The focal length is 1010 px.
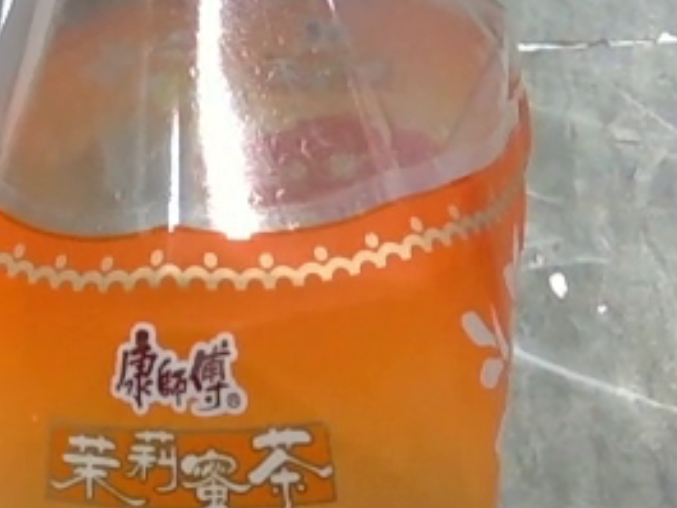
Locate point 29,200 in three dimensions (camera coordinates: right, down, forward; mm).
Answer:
(-26, -4, 83)

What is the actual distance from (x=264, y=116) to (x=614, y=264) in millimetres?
252

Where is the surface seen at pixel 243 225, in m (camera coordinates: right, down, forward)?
(-0.008, -0.002, 0.080)

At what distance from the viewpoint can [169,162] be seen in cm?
8.3

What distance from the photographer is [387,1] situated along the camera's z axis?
0.314 ft

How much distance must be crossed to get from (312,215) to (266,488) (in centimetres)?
2.2

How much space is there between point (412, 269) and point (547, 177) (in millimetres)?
261

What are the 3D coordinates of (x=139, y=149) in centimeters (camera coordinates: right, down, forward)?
(-1.7, -0.9, 8.4)

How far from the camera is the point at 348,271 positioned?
0.260 ft

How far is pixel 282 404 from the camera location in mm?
77

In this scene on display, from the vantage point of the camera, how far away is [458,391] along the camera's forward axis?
0.080 metres

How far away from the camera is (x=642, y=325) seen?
1.023 feet

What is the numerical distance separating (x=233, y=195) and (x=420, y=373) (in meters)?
0.021

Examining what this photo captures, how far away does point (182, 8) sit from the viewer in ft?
0.300

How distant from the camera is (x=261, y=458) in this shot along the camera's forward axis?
0.253 feet

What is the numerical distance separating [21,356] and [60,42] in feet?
0.097

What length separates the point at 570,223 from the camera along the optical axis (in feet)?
1.071
